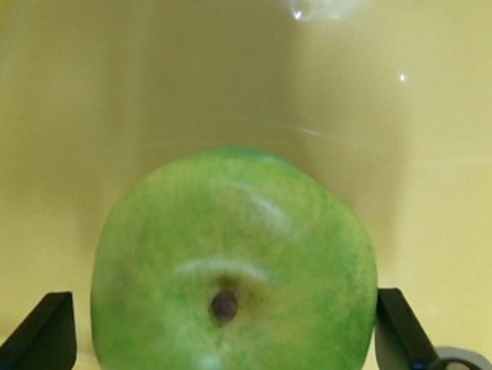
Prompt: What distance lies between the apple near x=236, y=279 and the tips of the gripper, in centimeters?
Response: Roughly 5.2 centimeters

